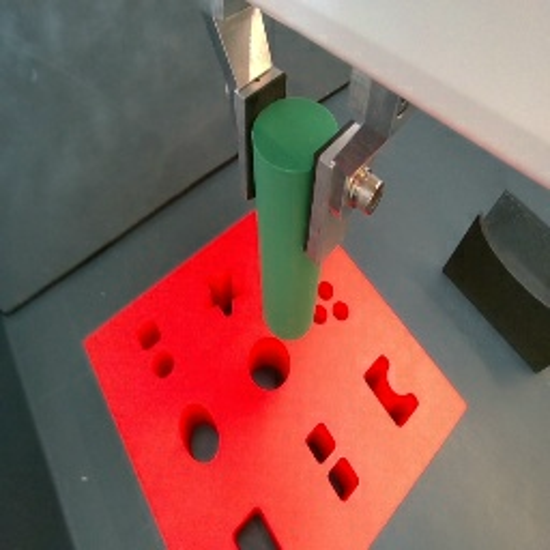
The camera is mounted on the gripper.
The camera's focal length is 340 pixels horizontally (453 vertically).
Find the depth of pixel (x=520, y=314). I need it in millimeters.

326 mm

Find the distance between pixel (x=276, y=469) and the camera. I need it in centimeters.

24.8 cm

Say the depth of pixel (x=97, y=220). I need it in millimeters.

365 mm

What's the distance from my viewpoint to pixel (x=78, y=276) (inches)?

14.3 in

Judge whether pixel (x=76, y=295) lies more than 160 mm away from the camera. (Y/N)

Y

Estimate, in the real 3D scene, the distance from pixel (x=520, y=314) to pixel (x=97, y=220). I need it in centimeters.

44.1 cm

